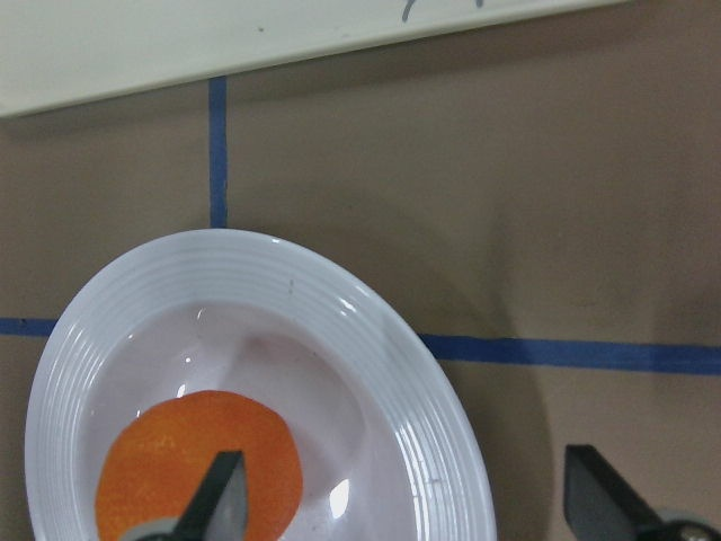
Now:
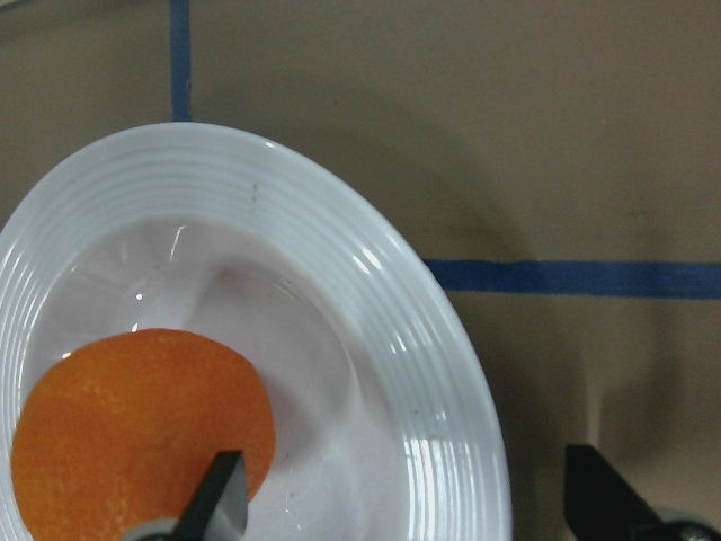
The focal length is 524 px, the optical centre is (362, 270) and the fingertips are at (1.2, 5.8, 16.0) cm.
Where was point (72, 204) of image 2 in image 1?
[132, 288]
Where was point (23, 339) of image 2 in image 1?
[81, 398]
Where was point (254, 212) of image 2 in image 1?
[289, 301]
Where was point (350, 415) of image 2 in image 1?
[365, 461]
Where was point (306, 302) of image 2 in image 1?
[329, 369]
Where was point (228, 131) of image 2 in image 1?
[268, 238]
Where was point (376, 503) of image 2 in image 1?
[387, 535]
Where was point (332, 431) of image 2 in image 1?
[350, 473]
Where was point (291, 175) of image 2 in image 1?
[321, 276]
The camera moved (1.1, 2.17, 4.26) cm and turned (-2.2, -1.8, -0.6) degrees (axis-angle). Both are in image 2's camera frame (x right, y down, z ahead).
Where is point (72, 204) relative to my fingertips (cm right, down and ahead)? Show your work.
Same point in image 1: (132, 288)
Lens distortion: small
Without the rotation = (132, 288) rotated by (2.2, 1.8, 0.6) degrees = (151, 265)
Parallax in x = 151 - 72 = 79 px
Pixels from centre = 151 - 362 = -211 px
Depth = (focal length × move right - pixels from centre × move ahead) / parallax = (524 × 1.1 - (-211) × 4.26) / 79 = (576.4 - (-898.86)) / 79 = 1475.26 / 79 = 18.7 cm
Right of the camera = (x - centre x) × depth / focal length = (72 - 362) × 18.7 / 524 = -10.3 cm
Down from the camera = (y - centre y) × depth / focal length = (204 - 270) × 18.7 / 524 = -2.4 cm
From the fingertips = (right, down, depth) - fingertips = (-10.3, -2.4, 18.7) - (1.2, 5.8, 16.0) = (-11.5, -8.2, 2.7) cm
Between the fingers? no
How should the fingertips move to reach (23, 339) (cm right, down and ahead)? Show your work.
Same point in image 1: (81, 398)
Lens distortion: small
Without the rotation = (81, 398) rotated by (2.2, 1.8, 0.6) degrees = (103, 372)
Parallax in x = 103 - 23 = 80 px
Pixels from centre = 103 - 362 = -259 px
Depth = (focal length × move right - pixels from centre × move ahead) / parallax = (524 × 1.1 - (-259) × 4.26) / 80 = (576.4 - (-1103.34)) / 80 = 1679.74 / 80 = 21.0 cm
Right of the camera = (x - centre x) × depth / focal length = (23 - 362) × 21.0 / 524 = -13.6 cm
Down from the camera = (y - centre y) × depth / focal length = (339 - 270) × 21.0 / 524 = 2.8 cm
From the fingertips = (right, down, depth) - fingertips = (-13.6, 2.8, 21.0) - (1.2, 5.8, 16.0) = (-14.8, -3.0, 5.0) cm
Between the fingers? no
